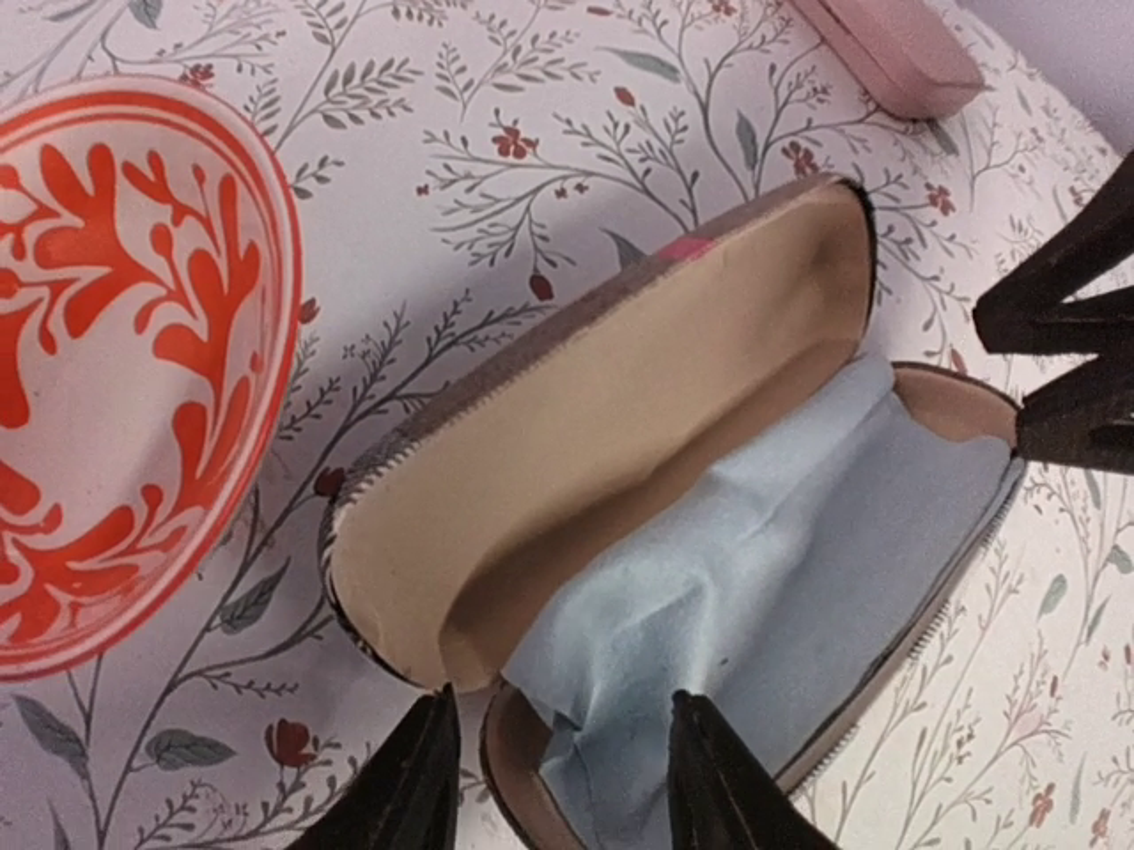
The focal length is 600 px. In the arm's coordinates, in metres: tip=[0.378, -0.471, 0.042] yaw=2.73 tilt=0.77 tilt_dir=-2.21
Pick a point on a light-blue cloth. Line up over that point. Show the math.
Light-blue cloth: at (757, 597)
Going straight down, the gripper lands at: (552, 712)
Offset right in the image ~ 0.044 m
Offset up in the image ~ 0.020 m
Image right, in the arm's axes = (cos(yaw), sin(yaw)) = (cos(2.73), sin(2.73)) = (-0.916, 0.400)
Image up, in the arm's axes = (-sin(yaw), cos(yaw)) = (-0.400, -0.916)
Move = offset right * image right + offset up * image up = 0.044 * (-0.916, 0.400) + 0.020 * (-0.400, -0.916) = (-0.048, -0.001) m
Target = tip + move = (0.378, -0.471) + (-0.048, -0.001) = (0.330, -0.472) m
Distance to move = sqrt((-0.048)**2 + (-0.001)**2) = 0.048 m
Lined up already (within 0.02 m)? 0.048 >= 0.02, so no
